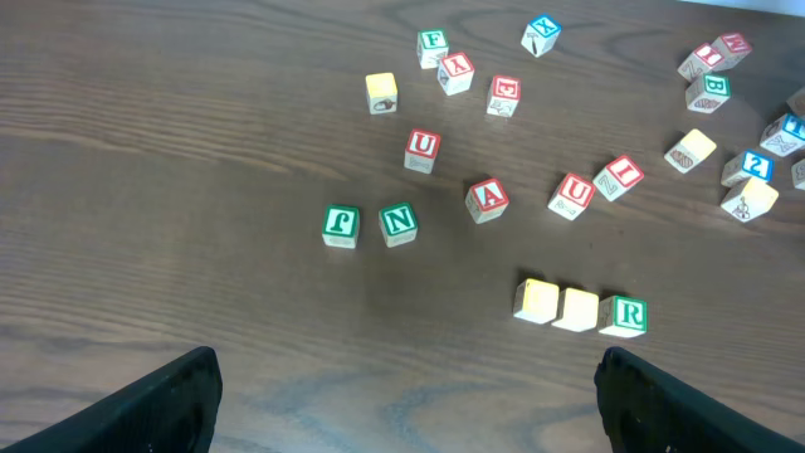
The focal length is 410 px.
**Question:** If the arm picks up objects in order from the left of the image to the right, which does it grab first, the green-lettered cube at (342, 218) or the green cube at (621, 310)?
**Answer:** the green-lettered cube

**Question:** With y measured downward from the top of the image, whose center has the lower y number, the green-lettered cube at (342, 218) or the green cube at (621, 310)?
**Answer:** the green-lettered cube

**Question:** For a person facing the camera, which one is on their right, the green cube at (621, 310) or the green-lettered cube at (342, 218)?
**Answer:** the green-lettered cube

